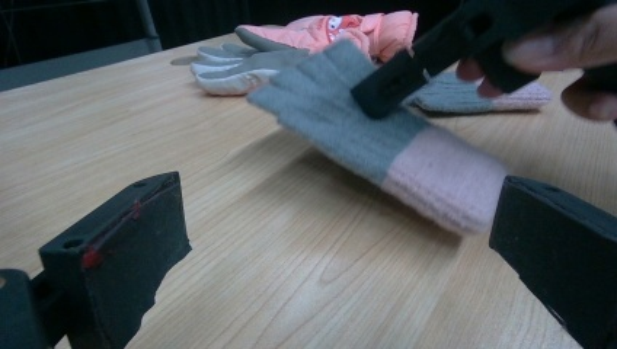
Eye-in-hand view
For this photo, is the spot at 253,130 or the spot at 185,298 closer to the camera?
=> The spot at 185,298.
For this photo, is the spot at 208,138 or the spot at 406,290 closer to the camera?
=> The spot at 406,290.
For this photo, is the spot at 202,307 or the spot at 293,240 closer to the camera?
=> The spot at 202,307.
What's the camera depth reading for the spot at 316,96? Round it.
=> 20 cm.
